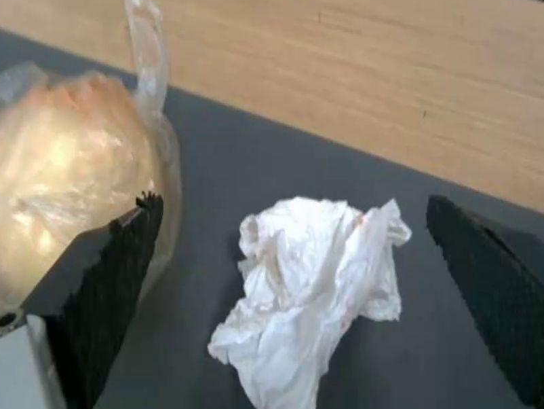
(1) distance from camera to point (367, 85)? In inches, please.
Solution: 9.6 inches
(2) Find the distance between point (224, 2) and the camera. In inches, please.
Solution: 11.0 inches
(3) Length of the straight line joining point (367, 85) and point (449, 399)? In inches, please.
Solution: 6.5 inches
